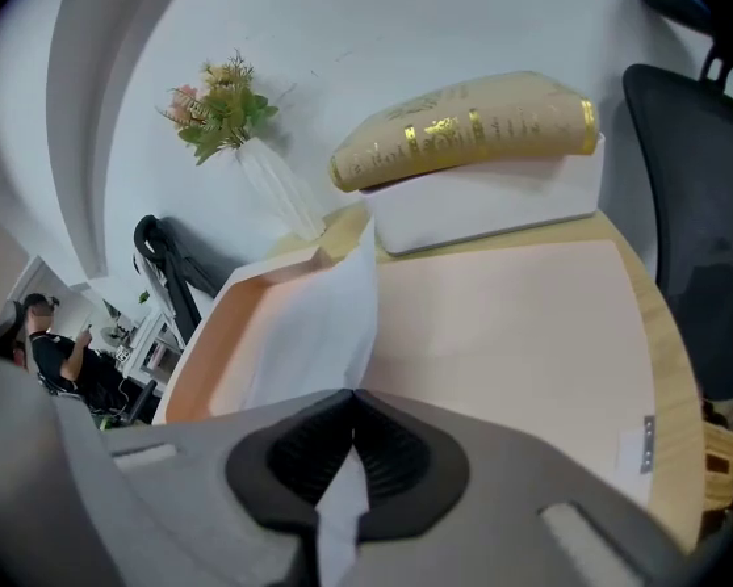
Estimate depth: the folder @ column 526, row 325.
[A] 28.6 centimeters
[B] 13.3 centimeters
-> B
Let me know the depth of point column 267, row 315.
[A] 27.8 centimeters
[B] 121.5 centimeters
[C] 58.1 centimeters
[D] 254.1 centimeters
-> A
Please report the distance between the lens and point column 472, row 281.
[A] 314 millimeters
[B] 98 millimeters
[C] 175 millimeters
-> C
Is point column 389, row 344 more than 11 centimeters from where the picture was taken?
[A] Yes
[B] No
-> A
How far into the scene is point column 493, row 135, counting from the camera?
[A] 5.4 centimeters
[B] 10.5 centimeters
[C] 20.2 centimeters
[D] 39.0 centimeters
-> B
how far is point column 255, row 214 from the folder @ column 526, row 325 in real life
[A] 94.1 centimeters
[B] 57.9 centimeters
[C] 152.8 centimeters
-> B
